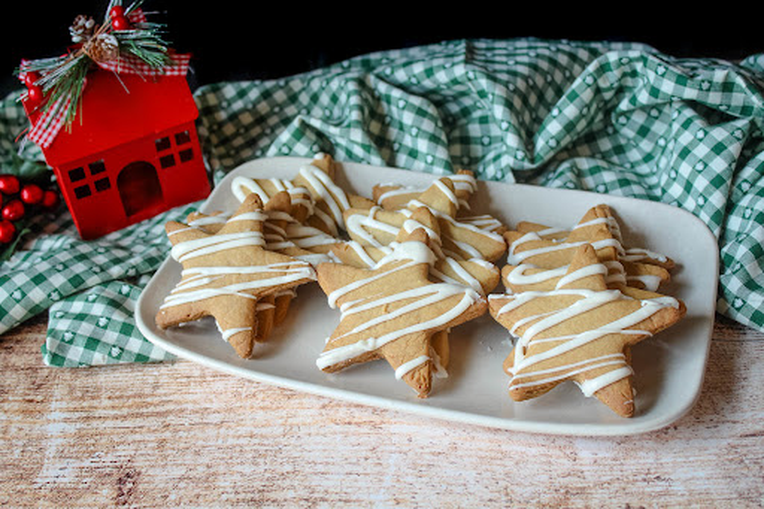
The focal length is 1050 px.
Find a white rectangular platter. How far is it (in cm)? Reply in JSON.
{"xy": [481, 336], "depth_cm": 56.9}
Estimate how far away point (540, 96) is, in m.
0.710
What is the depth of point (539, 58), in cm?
71.0
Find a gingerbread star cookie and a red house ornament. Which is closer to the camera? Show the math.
Gingerbread star cookie: pixel (581, 333), depth ~ 52.3 cm
Red house ornament: pixel (124, 145), depth ~ 64.3 cm
Compare the depths: 52.3 < 64.3
Answer: gingerbread star cookie
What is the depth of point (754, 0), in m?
0.721
